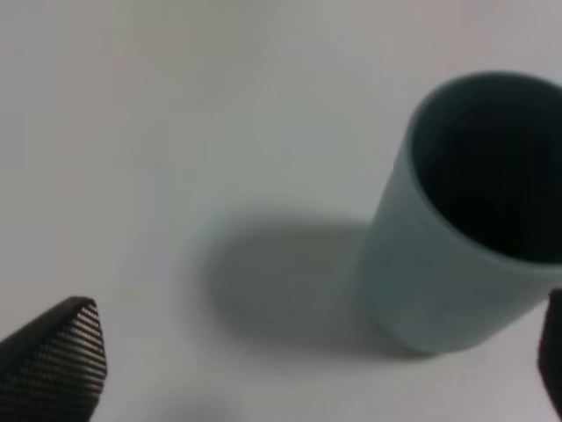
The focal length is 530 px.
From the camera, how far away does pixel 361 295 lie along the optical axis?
0.217 m

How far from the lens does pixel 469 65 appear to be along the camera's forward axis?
0.300 m

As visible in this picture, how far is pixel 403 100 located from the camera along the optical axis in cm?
28.2

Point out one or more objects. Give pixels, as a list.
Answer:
- teal cup [465,221]

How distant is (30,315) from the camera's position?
0.198 m
